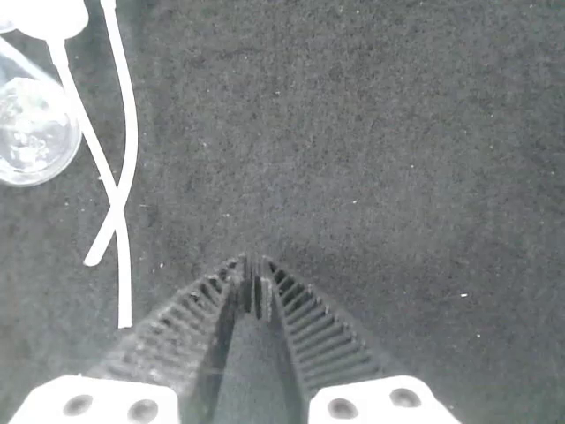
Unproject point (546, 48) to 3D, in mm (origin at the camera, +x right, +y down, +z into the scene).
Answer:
(119, -70, 176)

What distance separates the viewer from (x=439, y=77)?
17.6cm

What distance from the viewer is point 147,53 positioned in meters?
0.18

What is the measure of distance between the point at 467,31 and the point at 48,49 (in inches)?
7.04

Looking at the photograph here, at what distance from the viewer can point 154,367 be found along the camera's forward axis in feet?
0.28

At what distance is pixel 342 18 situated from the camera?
17.7cm

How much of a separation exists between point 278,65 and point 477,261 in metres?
0.12

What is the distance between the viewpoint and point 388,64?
177 millimetres

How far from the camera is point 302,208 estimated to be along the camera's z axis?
17.6cm

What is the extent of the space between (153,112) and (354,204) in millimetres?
98

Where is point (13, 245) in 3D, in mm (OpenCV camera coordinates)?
(-113, 16, 173)

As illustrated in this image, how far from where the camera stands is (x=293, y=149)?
0.18 metres

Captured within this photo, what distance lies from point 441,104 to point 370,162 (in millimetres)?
40

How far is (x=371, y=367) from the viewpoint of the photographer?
0.292 ft

